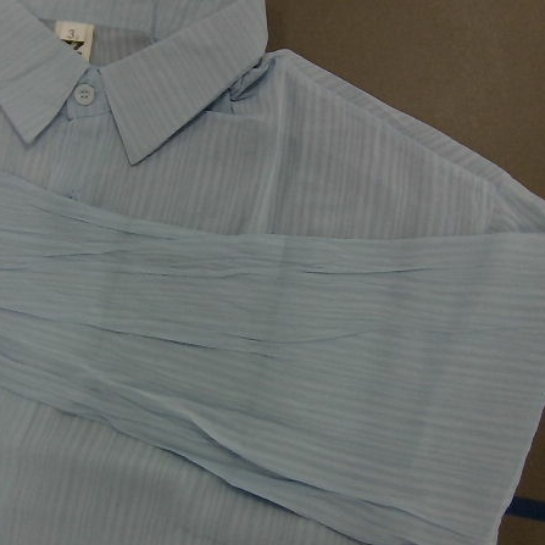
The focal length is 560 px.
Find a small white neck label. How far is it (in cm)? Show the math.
Location: (70, 33)
Edge pixels: (62, 40), (92, 43)
Span in pixels = √((92 - 62)² + (43 - 40)²) = 30 px
True span ≈ 1.9 cm
Depth = focal length × true span / span in pixels = 560 × 1.9 / 30 = 35.5 cm
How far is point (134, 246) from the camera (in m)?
0.33
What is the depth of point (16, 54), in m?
0.35
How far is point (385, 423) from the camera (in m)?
0.30
